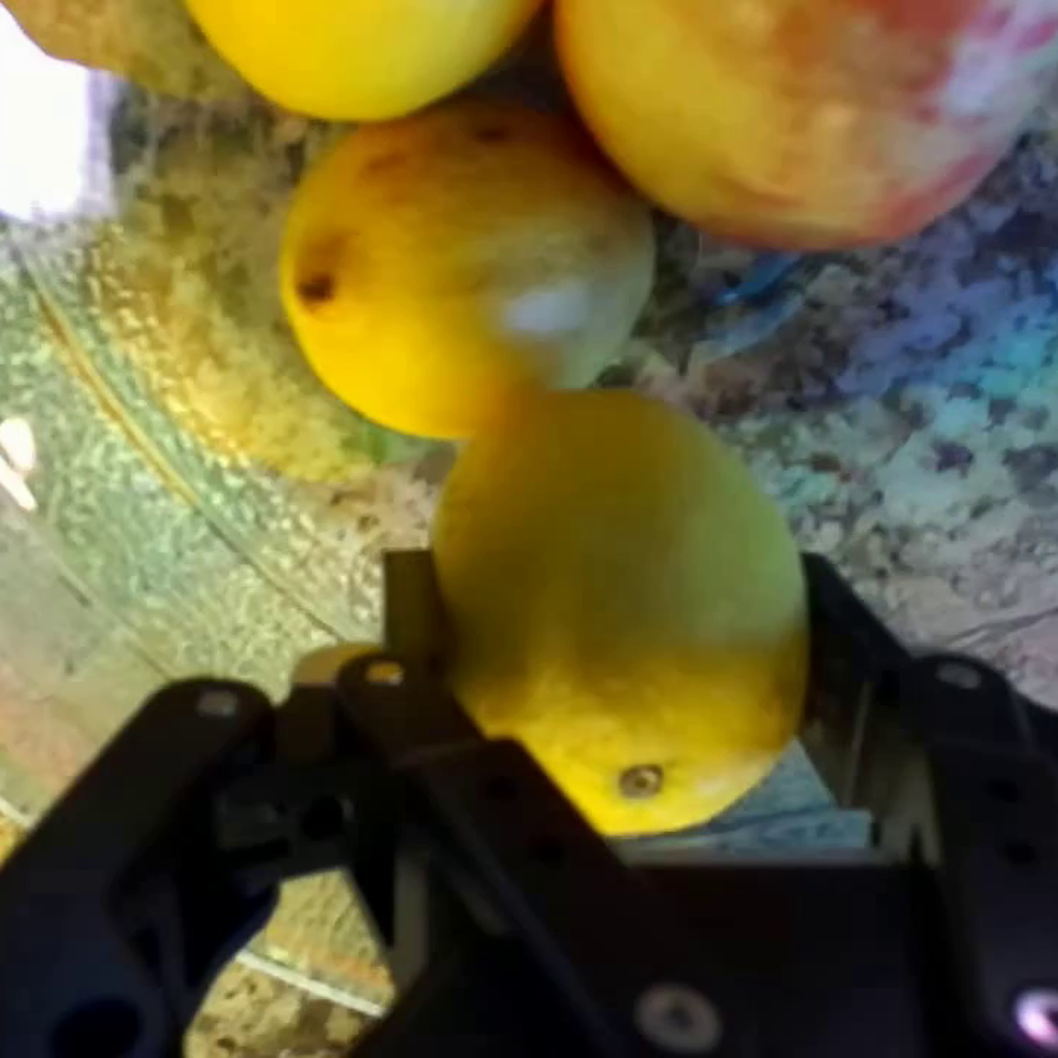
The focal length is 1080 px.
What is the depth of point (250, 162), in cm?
22.4
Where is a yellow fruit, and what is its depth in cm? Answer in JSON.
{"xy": [434, 294], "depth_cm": 16.5}
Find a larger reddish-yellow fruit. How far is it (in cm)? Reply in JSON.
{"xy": [804, 102], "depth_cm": 13.6}
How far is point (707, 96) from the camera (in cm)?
14.2
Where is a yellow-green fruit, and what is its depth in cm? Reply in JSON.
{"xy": [642, 735], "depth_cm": 13.8}
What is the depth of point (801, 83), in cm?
13.5
